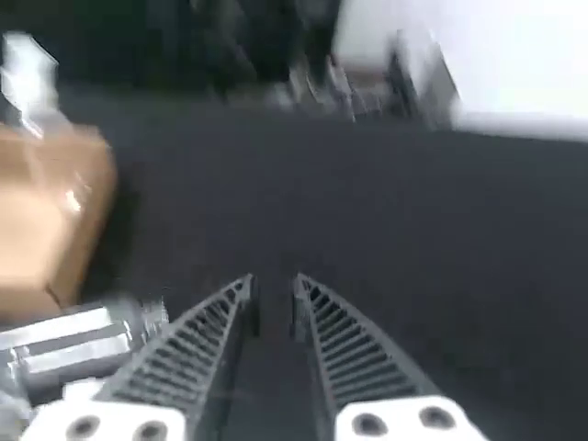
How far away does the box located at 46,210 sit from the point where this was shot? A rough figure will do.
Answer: 348 mm
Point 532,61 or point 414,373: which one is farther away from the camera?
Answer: point 532,61
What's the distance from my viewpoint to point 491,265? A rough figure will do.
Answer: 348 mm
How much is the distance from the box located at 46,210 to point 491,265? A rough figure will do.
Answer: 372 mm
